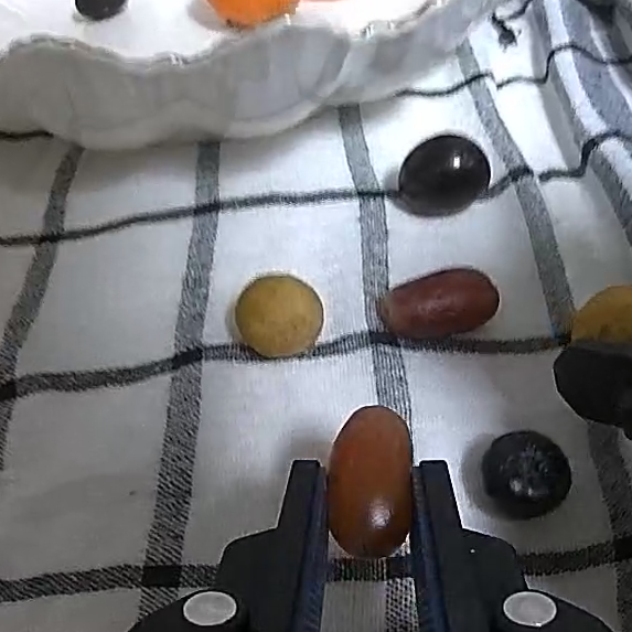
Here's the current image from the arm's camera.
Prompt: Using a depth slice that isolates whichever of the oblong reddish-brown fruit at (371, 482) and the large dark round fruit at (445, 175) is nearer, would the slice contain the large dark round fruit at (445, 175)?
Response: no

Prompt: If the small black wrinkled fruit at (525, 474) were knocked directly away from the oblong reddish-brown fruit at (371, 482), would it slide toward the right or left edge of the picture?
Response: right

